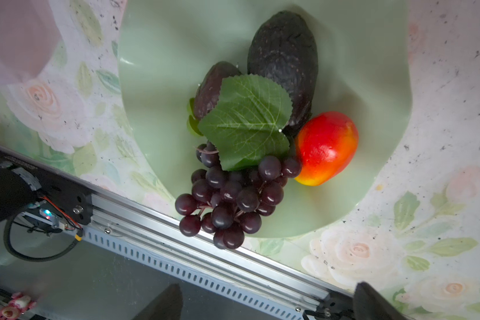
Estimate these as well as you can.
Operator: Would pulling the leaf toward the orange-red fruit at (326, 146) mean dragging it to the left in the image?
Robot: no
Operator: Would the left-right distance between the orange-red fruit at (326, 146) and the leaf start shrinking if the orange-red fruit at (326, 146) rolled toward the left of the picture?
Robot: yes
